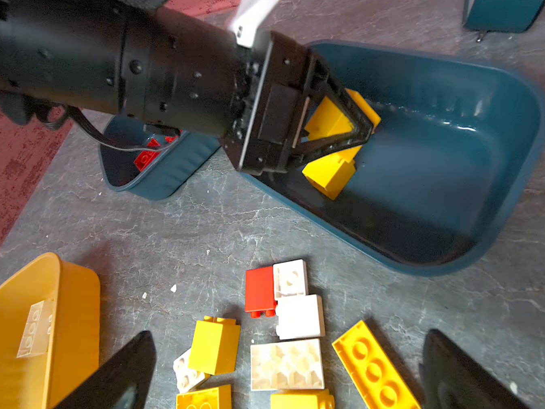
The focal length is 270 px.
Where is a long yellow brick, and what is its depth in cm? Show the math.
Pixel: (375, 373)
Endpoints: (357, 389), (393, 365)
Span in pixels = √((393 - 357)² + (389 - 365)²) = 43 px
Physical span ≈ 3.2 cm
Distance from the camera = focal length · physical span / span in pixels = 270 · 3.2 / 43 = 20.1 cm
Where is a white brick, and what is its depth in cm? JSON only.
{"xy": [34, 331], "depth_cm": 37.3}
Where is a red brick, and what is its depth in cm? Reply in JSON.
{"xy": [260, 291], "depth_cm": 26.9}
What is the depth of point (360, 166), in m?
0.286
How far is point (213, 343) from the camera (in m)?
0.251
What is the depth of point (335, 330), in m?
0.240
